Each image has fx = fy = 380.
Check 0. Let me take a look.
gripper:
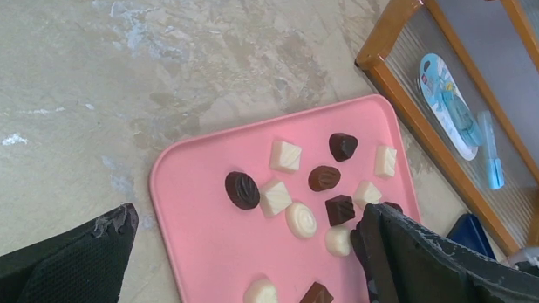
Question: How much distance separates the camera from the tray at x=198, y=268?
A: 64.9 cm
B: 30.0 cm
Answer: B: 30.0 cm

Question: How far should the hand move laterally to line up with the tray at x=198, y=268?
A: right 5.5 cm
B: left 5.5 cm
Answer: B: left 5.5 cm

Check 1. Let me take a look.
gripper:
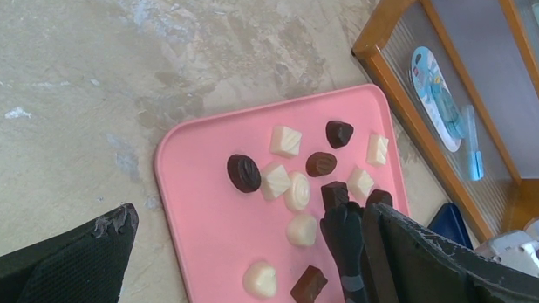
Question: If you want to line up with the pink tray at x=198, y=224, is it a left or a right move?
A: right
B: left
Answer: B: left

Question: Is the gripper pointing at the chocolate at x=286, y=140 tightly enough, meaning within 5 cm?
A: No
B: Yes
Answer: A: No

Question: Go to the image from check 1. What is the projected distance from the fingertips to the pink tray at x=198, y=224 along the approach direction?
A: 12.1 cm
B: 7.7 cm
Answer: B: 7.7 cm

